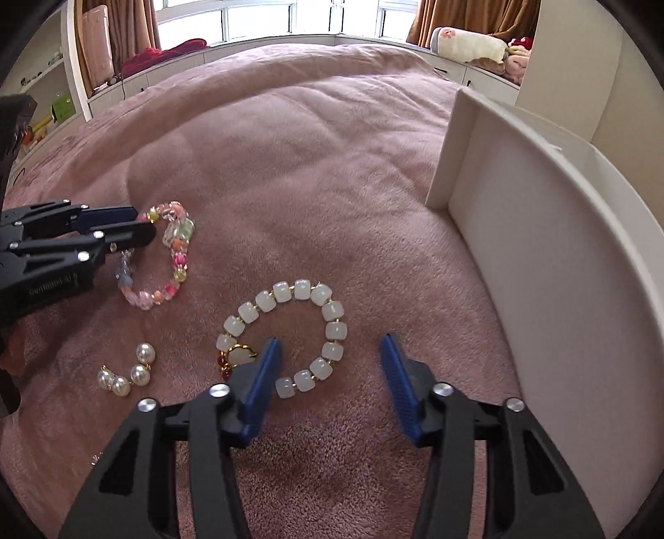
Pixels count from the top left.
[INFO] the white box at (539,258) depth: 9.0 cm
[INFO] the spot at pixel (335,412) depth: 10.4 cm
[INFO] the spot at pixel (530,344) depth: 9.9 cm
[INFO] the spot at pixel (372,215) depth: 16.1 cm
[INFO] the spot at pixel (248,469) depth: 8.8 cm
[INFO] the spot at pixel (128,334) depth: 11.1 cm
